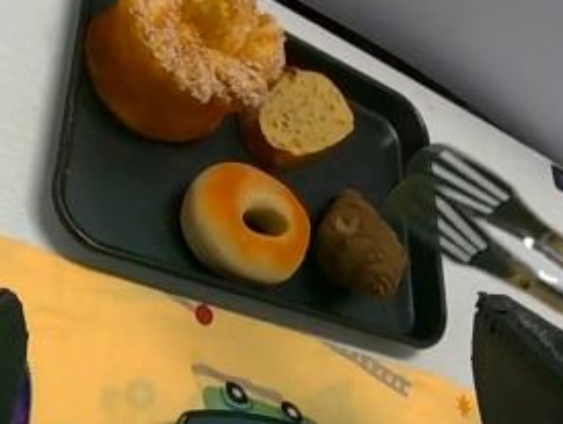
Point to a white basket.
I can't tell, because I don't see any white basket.

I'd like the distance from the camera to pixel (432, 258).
67.9cm.

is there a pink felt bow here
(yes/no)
No.

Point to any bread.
(245, 223)

